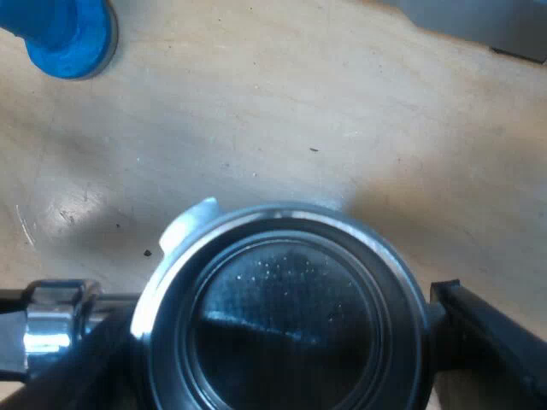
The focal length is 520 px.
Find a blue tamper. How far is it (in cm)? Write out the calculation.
Position in the image: (68, 34)
Endpoints: (23, 39), (116, 39)
Size in pixels = 116 − 23 = 93 px
Physical size ≈ 4.5 cm
Depth = focal length × physical size ÷ size in pixels = 520 × 4.5 ÷ 93 = 25.2 cm
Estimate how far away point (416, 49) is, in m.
0.247
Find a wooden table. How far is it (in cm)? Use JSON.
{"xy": [283, 111], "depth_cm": 26.3}
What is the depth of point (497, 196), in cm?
24.0
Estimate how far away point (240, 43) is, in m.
0.268
